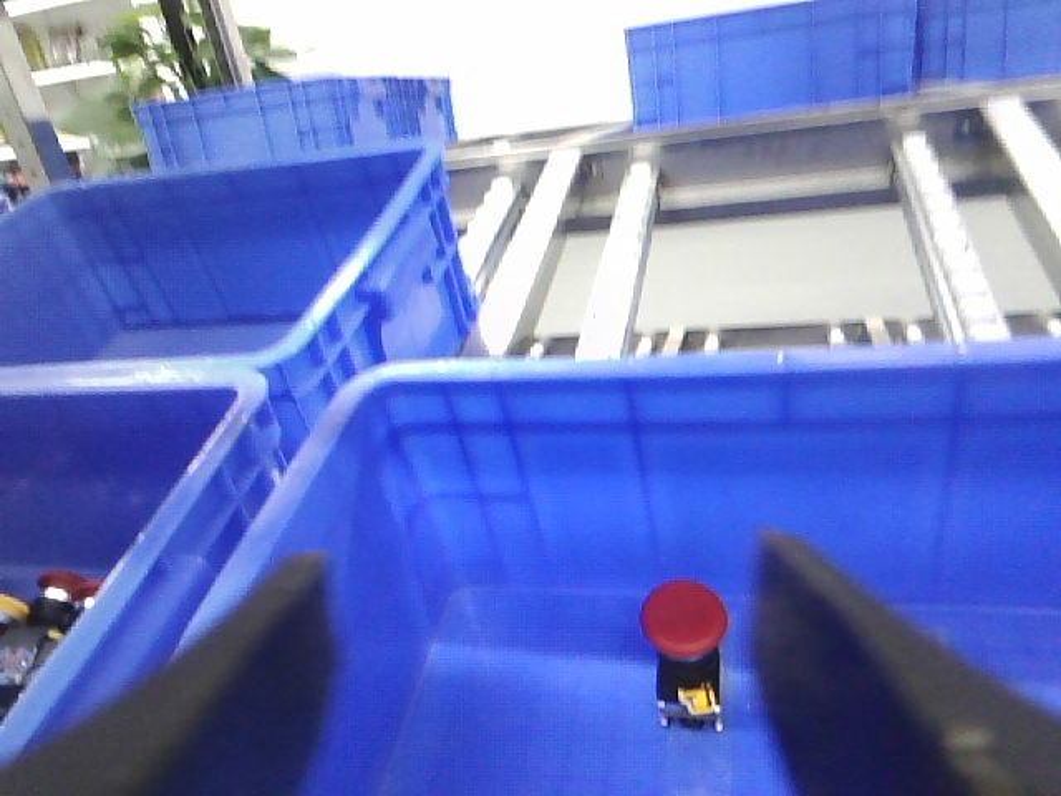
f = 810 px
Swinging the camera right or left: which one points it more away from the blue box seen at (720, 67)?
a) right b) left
b)
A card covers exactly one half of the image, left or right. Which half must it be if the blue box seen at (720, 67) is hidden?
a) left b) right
b)
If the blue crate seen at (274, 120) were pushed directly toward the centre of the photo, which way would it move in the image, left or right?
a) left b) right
b)
